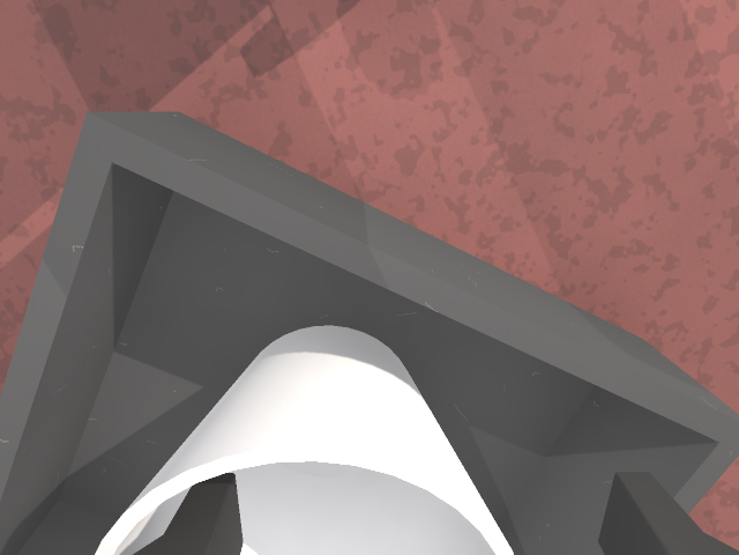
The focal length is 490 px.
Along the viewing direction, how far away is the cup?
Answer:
93 millimetres
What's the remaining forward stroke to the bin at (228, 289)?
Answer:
60 millimetres
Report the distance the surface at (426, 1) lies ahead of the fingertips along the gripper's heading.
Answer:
69 millimetres
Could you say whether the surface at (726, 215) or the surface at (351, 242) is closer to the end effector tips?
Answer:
The surface at (351, 242)
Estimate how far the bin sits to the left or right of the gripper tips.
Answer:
Left by 57 millimetres
